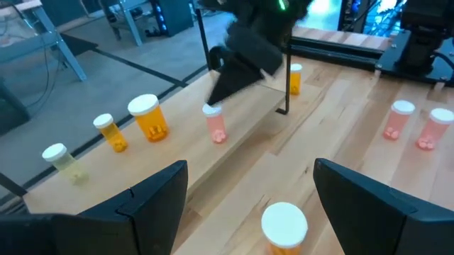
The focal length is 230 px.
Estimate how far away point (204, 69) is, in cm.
246.2
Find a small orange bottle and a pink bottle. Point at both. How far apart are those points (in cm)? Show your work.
Small orange bottle: pixel (144, 108), depth ≈ 33.3 cm
Pink bottle: pixel (402, 108), depth ≈ 33.0 cm
Gap in the image plane ≈ 37.5 cm
Depth gap = 33.3 - 33.0 = 0.3 cm
Distance = √(gap in the image plane² + depth gap²) = √(37.5² + 0.3²) = 37.5 cm
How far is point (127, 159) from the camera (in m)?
0.358
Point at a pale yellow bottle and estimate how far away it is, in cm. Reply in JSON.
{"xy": [55, 155], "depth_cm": 29.5}
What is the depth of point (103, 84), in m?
2.555
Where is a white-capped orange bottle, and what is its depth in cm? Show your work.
Location: (284, 222)
Edge pixels: (262, 228), (307, 228)
Size in pixels = 307 - 262 = 45 px
Actual size ≈ 4.4 cm
Depth = focal length · actual size / size in pixels = 230 · 4.4 / 45 = 22.5 cm
